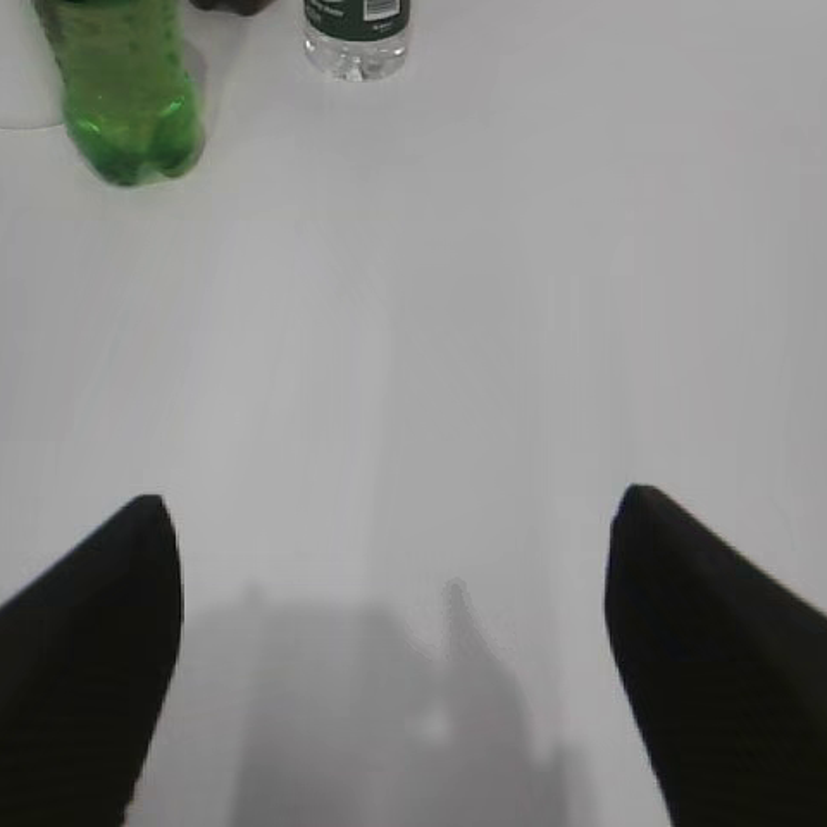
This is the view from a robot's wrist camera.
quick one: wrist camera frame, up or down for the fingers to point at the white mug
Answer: up
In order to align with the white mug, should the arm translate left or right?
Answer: left
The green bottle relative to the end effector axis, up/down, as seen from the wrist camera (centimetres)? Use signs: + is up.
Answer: 3.0
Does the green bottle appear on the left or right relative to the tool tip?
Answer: left
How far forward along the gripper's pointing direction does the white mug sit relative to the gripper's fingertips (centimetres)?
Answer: 31.6
